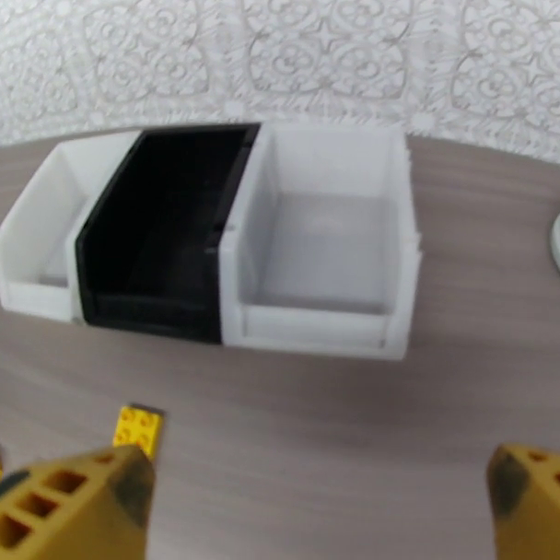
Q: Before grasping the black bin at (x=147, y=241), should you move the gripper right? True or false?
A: false
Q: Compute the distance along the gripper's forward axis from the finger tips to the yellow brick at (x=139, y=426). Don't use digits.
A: ten centimetres
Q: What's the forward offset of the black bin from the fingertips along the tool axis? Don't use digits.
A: twenty-five centimetres
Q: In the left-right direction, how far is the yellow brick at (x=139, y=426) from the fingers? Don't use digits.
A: thirteen centimetres left
